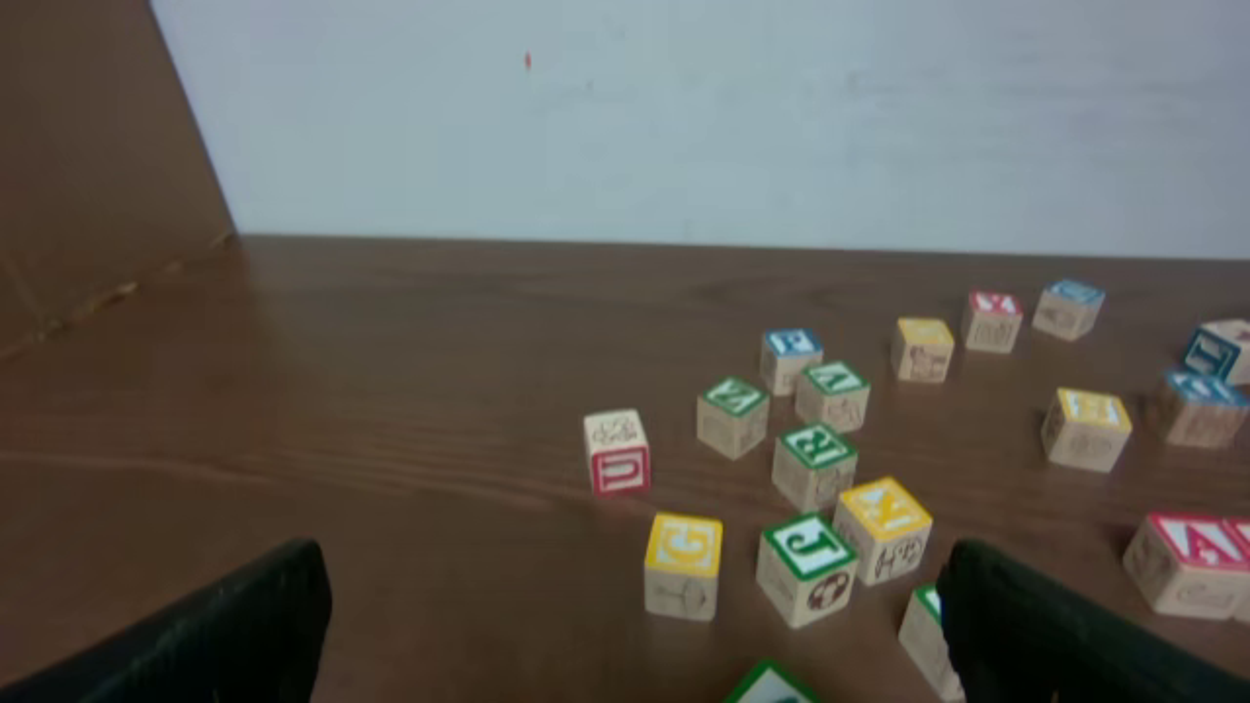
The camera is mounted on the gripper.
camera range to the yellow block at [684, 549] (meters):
0.263
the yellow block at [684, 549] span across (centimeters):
2.8
